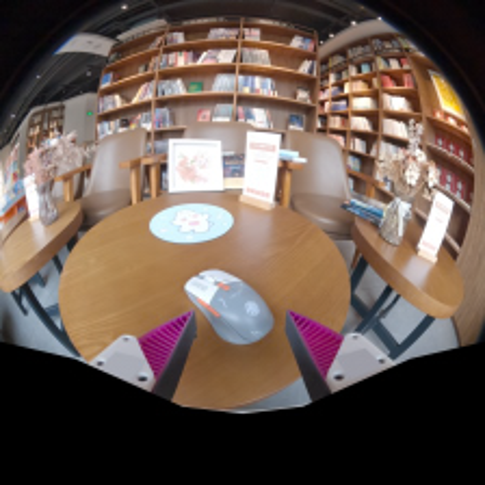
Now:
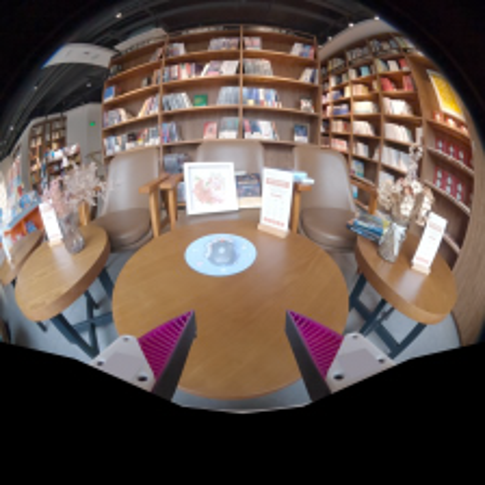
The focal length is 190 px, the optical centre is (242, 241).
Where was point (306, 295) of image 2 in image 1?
[293, 271]
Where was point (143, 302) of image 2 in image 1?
[92, 268]
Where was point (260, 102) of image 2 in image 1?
[256, 90]
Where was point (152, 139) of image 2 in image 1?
[144, 124]
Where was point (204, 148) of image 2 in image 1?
[192, 127]
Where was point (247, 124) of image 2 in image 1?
[241, 111]
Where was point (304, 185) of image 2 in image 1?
[295, 163]
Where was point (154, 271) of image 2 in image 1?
[113, 238]
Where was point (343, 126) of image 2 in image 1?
[340, 122]
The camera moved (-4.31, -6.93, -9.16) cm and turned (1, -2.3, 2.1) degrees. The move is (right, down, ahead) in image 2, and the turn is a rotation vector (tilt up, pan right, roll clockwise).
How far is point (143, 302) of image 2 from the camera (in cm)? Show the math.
Match in image 1: (92, 268)
Lens distortion: too large to triangulate
Estimated depth ≈ 36.2 cm
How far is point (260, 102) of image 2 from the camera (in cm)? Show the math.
Match in image 1: (256, 90)
Lens distortion: too large to triangulate
Estimated depth ≈ 155.1 cm
